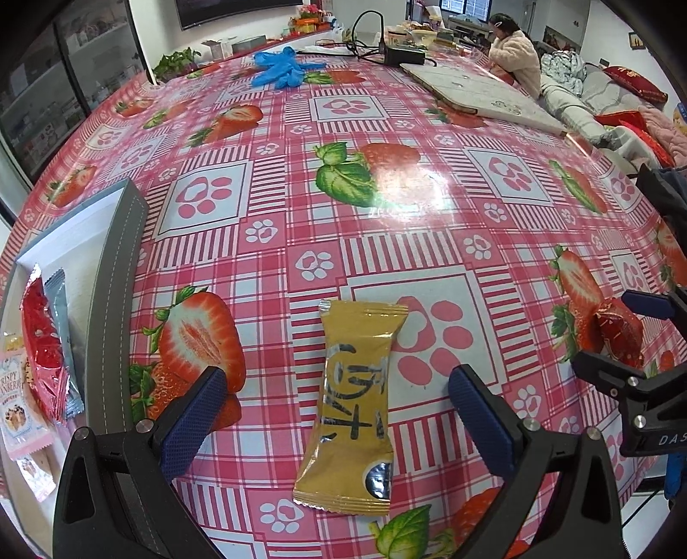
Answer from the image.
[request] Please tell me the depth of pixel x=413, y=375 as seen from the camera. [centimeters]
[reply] It's 11.2 centimeters away.
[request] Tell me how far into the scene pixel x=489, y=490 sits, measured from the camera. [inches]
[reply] Roughly 3.3 inches.
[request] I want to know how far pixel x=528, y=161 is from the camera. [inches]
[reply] Roughly 7.6 inches from the viewpoint.
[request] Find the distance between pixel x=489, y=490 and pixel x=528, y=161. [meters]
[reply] Just about 0.284 meters.
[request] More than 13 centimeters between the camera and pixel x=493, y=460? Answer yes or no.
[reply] no
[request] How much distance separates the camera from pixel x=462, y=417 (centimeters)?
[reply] The depth is 9.0 centimeters.
